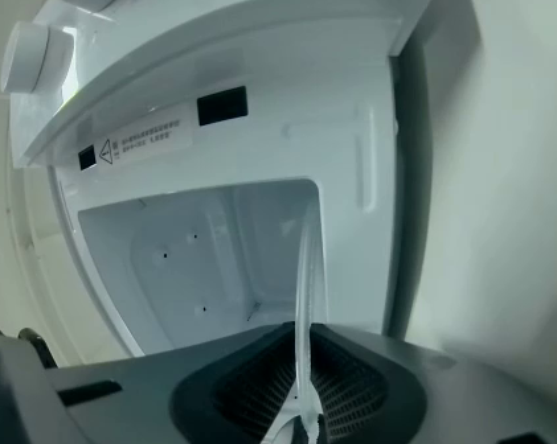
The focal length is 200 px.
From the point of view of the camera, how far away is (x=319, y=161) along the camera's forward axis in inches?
2.73

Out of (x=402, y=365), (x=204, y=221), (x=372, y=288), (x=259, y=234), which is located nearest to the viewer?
(x=402, y=365)

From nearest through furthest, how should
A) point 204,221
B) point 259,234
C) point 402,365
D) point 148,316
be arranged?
point 402,365
point 148,316
point 204,221
point 259,234

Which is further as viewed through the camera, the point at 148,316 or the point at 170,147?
the point at 148,316

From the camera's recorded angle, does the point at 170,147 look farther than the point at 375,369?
Yes

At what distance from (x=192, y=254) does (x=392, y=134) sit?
29.4cm

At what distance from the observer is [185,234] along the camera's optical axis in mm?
278

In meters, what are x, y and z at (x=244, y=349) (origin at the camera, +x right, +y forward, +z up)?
(-0.015, 0.075, -0.053)

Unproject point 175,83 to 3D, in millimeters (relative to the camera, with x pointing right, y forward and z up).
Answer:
(-43, 69, 56)

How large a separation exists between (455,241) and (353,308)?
0.173ft

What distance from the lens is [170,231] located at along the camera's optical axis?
244 millimetres

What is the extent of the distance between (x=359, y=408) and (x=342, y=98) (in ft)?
0.40

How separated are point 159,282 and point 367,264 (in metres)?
0.23

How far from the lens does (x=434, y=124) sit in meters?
0.06

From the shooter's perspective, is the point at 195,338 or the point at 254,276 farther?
the point at 254,276

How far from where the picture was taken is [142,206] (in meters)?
0.19

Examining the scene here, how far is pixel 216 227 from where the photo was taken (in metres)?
0.35

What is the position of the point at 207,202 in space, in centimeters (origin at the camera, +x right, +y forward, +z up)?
(-11.8, 32.4, 3.2)

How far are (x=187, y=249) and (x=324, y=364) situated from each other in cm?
24.9

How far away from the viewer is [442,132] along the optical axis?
5.7 centimetres

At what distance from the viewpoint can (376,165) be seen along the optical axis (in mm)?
65

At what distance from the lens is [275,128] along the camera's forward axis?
2.73 inches

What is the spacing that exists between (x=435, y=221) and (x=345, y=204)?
4.0 centimetres
